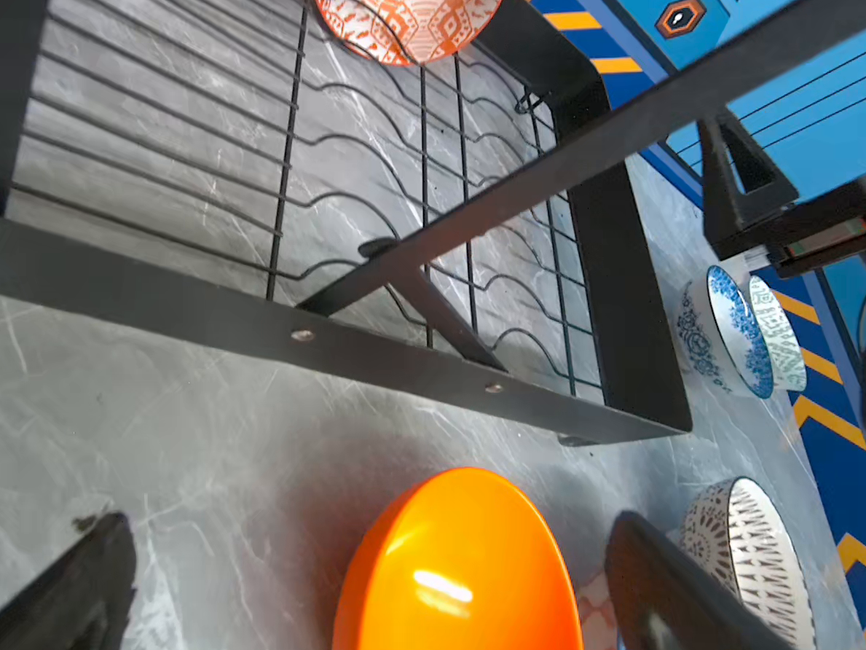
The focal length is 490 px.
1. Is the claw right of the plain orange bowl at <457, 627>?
No
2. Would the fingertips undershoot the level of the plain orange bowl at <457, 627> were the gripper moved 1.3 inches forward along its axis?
Yes
